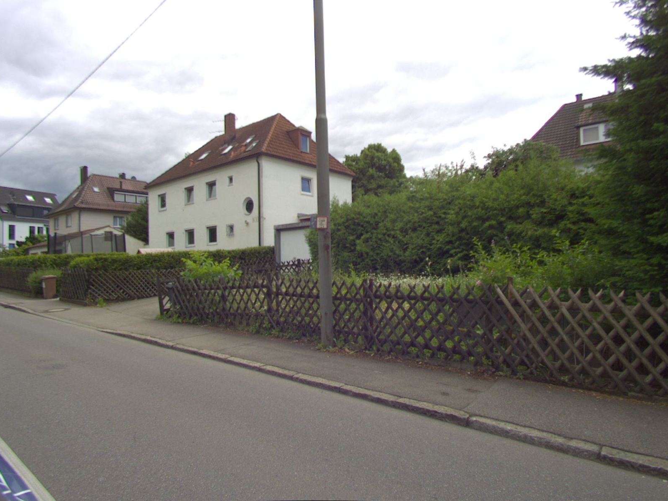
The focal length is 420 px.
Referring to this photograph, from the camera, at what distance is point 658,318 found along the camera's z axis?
4781 mm

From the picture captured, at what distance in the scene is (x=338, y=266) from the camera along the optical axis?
1165 centimetres

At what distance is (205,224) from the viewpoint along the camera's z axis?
26716mm

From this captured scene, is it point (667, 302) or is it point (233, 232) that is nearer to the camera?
point (667, 302)

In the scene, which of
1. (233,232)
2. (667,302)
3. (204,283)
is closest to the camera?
(667,302)

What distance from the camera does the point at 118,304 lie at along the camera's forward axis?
1404cm

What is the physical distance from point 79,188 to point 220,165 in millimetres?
29732

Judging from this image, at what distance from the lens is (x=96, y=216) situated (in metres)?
42.3

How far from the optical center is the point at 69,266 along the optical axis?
59.9ft

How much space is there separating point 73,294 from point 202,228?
41.8 feet

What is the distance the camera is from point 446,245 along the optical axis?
976cm

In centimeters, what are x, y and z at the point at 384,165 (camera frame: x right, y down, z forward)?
(606, -990, 5034)

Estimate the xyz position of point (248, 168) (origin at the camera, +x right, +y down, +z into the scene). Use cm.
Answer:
(-501, -464, 2408)

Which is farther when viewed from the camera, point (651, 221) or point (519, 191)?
point (519, 191)

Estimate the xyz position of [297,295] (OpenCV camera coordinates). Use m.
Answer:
(-0.66, 0.78, 7.35)

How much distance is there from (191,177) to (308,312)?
23.2 m

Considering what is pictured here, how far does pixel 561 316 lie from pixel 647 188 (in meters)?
1.85

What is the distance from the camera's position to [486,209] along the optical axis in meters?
9.45

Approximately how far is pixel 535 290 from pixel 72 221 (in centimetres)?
4659

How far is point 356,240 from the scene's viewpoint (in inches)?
454

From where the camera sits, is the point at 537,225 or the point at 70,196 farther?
the point at 70,196

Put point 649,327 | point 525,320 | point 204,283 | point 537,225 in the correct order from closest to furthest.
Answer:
point 649,327 < point 525,320 < point 537,225 < point 204,283

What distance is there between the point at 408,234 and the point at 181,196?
2210cm
